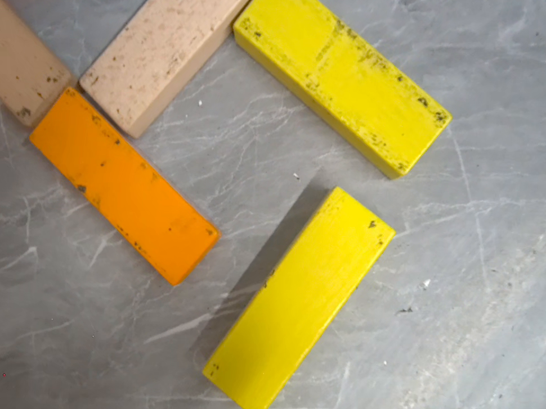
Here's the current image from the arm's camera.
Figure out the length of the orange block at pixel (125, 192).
About 8.7 cm
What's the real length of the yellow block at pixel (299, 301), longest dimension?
About 8.9 cm
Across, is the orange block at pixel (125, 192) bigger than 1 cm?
Yep
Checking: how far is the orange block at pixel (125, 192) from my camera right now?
About 15.7 cm
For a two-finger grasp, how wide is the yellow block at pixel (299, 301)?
About 2.9 cm
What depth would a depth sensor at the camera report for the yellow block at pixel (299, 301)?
About 15.0 cm
